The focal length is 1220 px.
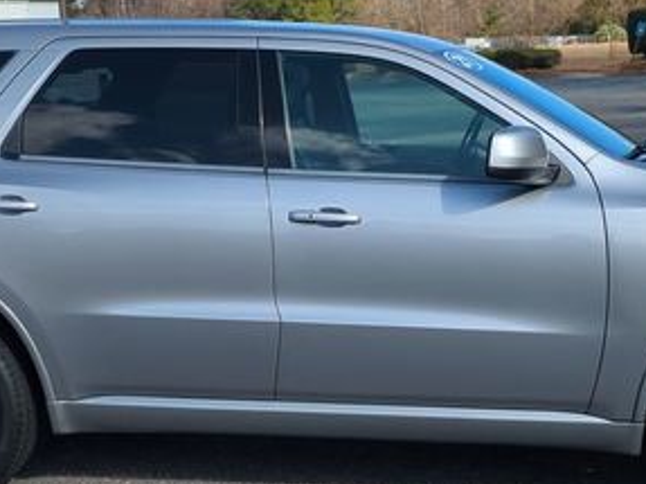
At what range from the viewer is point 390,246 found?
4.25 m

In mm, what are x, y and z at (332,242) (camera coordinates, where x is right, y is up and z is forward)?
(32, 0, 4286)

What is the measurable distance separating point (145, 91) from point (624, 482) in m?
2.42

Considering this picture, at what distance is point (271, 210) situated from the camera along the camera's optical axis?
170 inches

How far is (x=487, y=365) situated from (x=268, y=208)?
37.2 inches

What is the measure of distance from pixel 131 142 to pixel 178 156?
0.64ft

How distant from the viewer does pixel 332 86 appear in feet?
14.9

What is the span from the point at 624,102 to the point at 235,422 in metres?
28.0

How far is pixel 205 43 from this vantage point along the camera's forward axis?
462 cm

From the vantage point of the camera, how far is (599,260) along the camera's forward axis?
164 inches

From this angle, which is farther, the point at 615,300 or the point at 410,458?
the point at 410,458

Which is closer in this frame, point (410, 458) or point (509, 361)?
point (509, 361)

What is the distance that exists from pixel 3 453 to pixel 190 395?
74 centimetres

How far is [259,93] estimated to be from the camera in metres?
4.54

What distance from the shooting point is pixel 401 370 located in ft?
14.1

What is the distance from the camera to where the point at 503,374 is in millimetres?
4269

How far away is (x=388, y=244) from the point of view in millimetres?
4250

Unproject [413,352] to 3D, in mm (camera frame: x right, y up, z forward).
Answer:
(316, -387, 4285)

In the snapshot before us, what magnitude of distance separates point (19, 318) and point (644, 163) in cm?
234

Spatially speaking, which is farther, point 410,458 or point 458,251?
point 410,458

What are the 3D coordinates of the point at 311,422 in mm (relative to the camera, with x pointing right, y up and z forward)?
(-40, -654, 4449)
